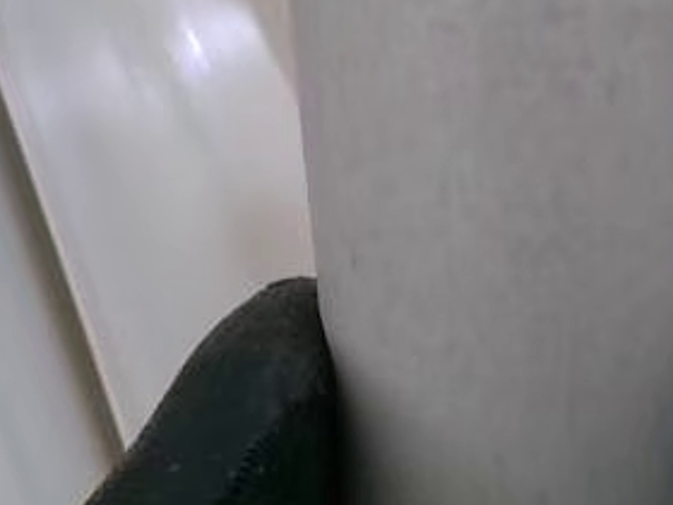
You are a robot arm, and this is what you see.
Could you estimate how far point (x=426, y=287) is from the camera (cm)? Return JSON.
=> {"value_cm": 7.3}
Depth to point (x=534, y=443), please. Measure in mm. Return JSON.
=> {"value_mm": 73}
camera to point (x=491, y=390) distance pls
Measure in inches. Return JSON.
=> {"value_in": 2.9}
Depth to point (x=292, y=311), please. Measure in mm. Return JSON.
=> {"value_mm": 85}
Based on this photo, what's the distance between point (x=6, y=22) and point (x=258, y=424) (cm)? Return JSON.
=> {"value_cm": 16.5}
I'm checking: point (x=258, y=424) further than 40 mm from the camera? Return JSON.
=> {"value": true}
